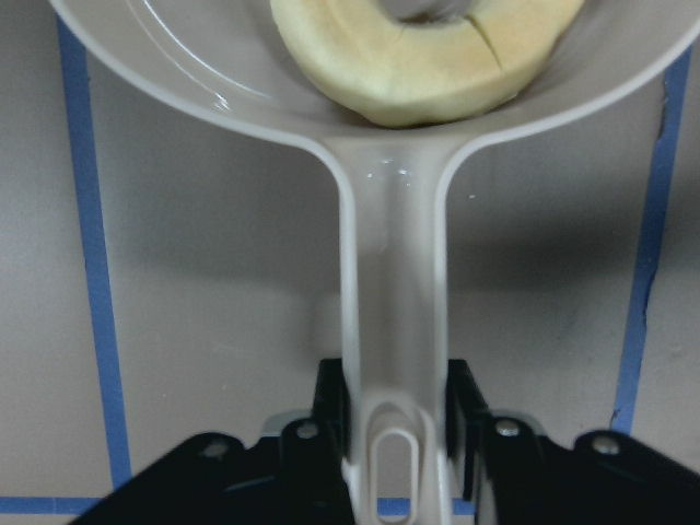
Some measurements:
Which is closer to the camera if you compare point column 249, row 149 and point column 546, row 469? Answer in a sentence.
Comparing point column 249, row 149 with point column 546, row 469, the nearer to the camera is point column 546, row 469.

How far would I have to move to get from point column 373, row 395 to point column 35, row 222 in a straight line? Answer in a sentence.
Point column 373, row 395 and point column 35, row 222 sit about 16.2 cm from each other.

How far is point column 249, row 149 located from point column 56, row 113? Answer in a sentence.
From point column 249, row 149 to point column 56, row 113 it is 7.8 cm.

Which of point column 571, row 216 or point column 490, row 104 is the shorter distance from the camera? Answer in a sentence.
Between point column 571, row 216 and point column 490, row 104, the lens is nearest to point column 490, row 104.

